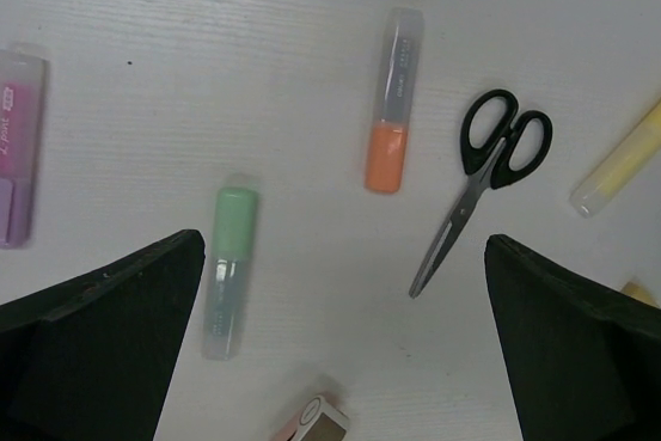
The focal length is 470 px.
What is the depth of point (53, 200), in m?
0.288
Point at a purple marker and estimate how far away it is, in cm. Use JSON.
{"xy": [19, 73], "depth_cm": 26.5}
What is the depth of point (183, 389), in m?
0.320
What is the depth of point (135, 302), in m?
0.106
